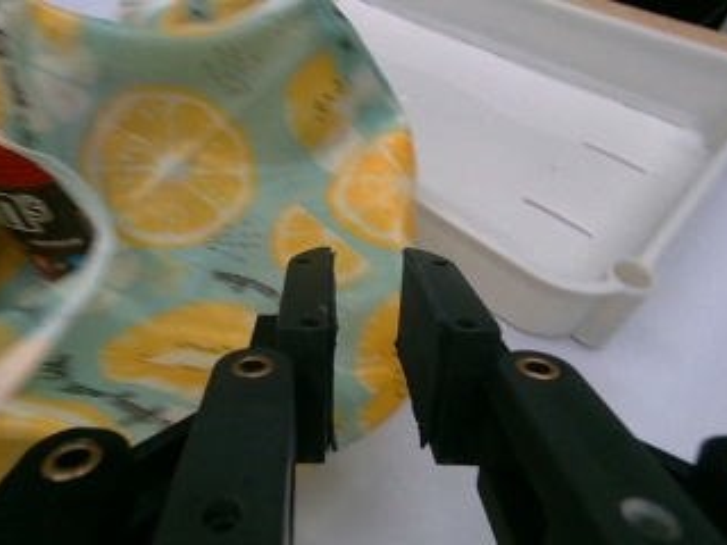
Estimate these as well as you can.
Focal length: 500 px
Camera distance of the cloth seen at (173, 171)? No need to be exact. About 16 cm.
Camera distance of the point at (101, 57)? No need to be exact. About 14 cm.
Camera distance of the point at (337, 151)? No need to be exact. About 17 cm.
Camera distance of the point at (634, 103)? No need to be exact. About 31 cm.
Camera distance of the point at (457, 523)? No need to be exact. About 15 cm.
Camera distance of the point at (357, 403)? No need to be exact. About 11 cm.
